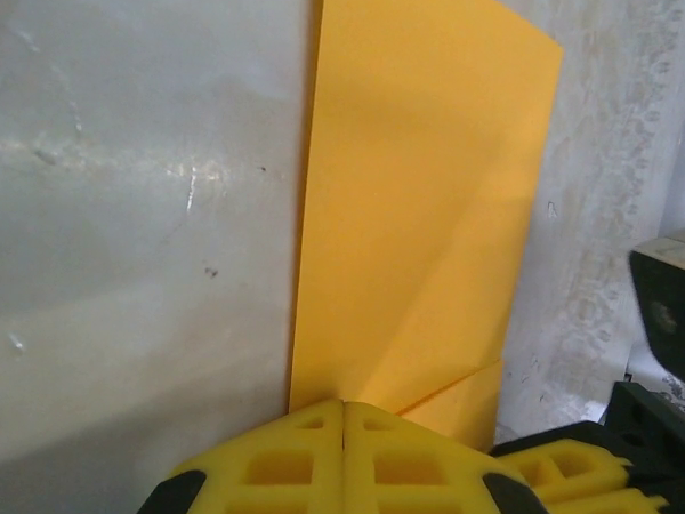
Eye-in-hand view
Q: the depth at the pale marbled table @ column 130, row 210?
A: 2.2 in.
Q: Who is nearer to the camera, pixel column 481, row 411 or pixel column 240, row 407?
A: Pixel column 240, row 407 is the nearer one.
Q: Give the depth of pixel column 627, row 307 relative to the camera.
A: 17.4 in or so.
Q: What's the camera's distance to pixel column 248, row 181?
A: Estimated at 2.7 in.
Q: How far away from the viewer does pixel column 262, row 91 sit?
A: 2.6 in from the camera.
Q: What's the range from the camera to pixel column 550, row 281?
A: 8.2 in, roughly.
